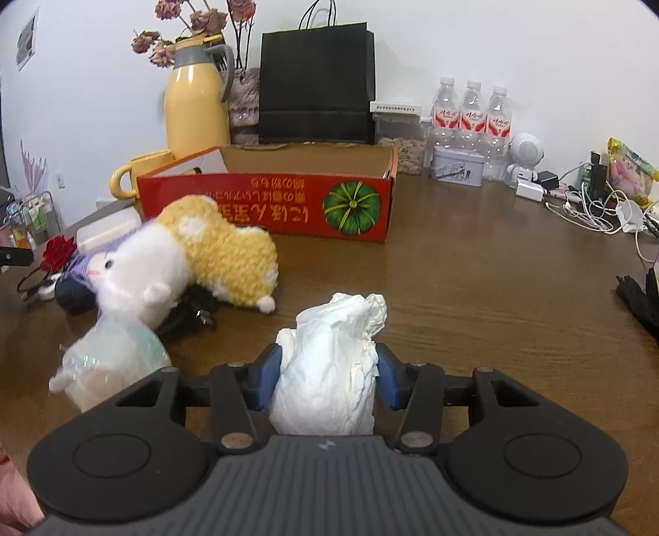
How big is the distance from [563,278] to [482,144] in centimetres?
43.2

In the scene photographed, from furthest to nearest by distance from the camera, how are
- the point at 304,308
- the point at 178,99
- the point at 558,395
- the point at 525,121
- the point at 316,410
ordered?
the point at 525,121, the point at 178,99, the point at 304,308, the point at 558,395, the point at 316,410

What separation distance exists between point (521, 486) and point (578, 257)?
40.4 centimetres

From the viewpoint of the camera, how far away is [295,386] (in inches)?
4.12

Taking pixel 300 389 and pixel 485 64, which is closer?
pixel 300 389

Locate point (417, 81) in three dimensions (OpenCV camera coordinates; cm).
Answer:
(20.3, -44.5, 58.2)

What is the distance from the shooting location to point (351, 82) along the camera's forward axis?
0.531 meters

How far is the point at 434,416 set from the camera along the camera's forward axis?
64 mm

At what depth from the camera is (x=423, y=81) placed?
1.895 feet

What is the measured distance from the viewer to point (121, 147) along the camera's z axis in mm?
905

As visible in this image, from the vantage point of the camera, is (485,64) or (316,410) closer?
(316,410)

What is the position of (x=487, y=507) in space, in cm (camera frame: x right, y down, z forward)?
(2.6, 3.8, 3.4)

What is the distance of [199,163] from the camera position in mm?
463

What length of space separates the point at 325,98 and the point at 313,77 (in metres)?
0.057

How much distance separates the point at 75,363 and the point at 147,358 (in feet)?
0.121

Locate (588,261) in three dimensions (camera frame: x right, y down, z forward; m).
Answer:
(0.344, -0.019, 0.299)

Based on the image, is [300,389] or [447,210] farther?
[447,210]

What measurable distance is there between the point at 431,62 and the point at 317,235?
54.8cm

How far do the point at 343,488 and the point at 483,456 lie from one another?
28 mm

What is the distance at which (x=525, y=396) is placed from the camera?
68mm

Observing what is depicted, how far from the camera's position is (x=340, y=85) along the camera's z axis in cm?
54.2

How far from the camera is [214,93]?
1.641 feet

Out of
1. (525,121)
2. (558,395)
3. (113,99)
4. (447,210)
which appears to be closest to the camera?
(558,395)
